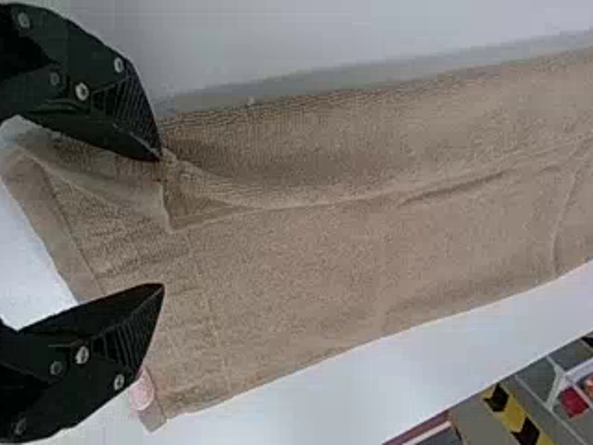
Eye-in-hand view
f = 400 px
- what depth is pixel 401,240 at
- I'd estimate 0.340 m.
- please estimate depth for pixel 566,267
- 0.428 m, roughly.
- What's the range from the camera to pixel 545,221?
- I'd say 0.392 m.
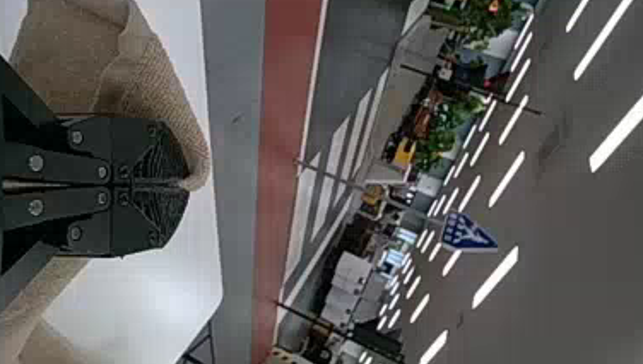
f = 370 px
- what depth is pixel 204,94 at
- I'd estimate 0.528 m.
- please estimate depth for pixel 534,185
- 5.342 m, roughly.
- What's the range from the camera to pixel 621,64?
- I'd say 4.143 m.
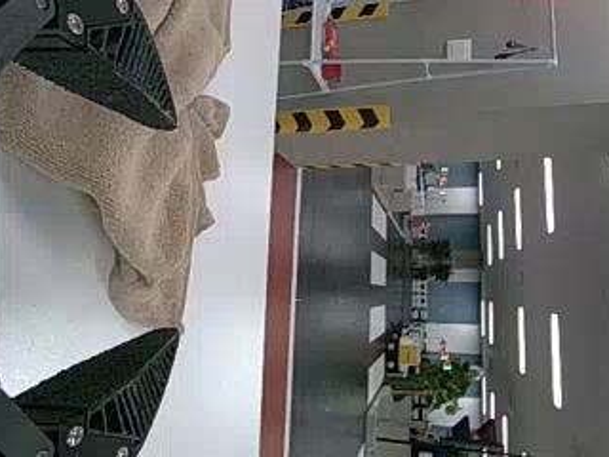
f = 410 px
- what depth is pixel 427,301 at
- I'd estimate 11.537 m.
- please estimate depth for pixel 537,423
- 6.467 m, roughly.
- What's the range from the camera to pixel 564,301?
- I'd say 5.169 m.
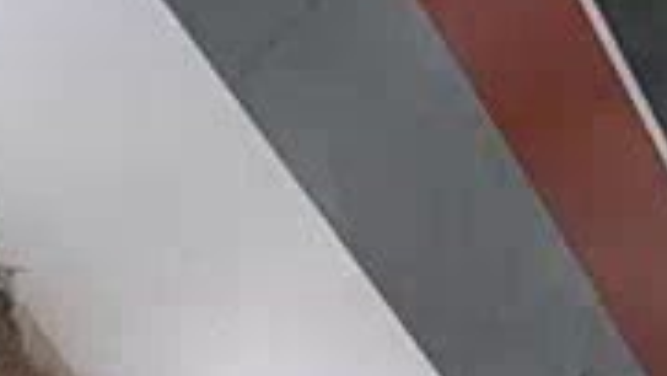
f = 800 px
- what depth is pixel 539,71 at
- I'd estimate 2.449 m.
- please estimate depth for pixel 543,230
- 2.231 m, roughly.
- What's the range from the camera to pixel 628,352?
- I'd say 2.429 m.
